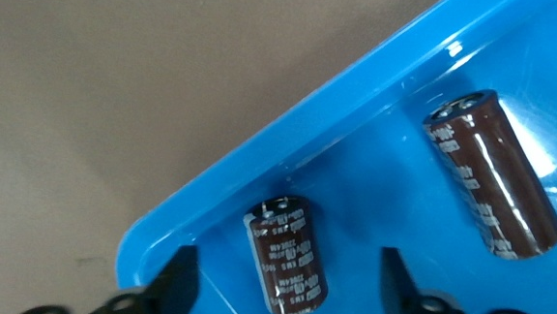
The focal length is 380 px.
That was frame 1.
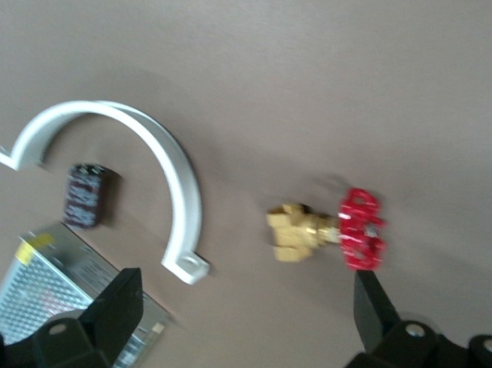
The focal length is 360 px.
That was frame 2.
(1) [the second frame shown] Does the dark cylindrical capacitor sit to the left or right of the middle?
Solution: Left.
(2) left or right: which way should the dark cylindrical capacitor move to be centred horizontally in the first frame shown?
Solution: Left.
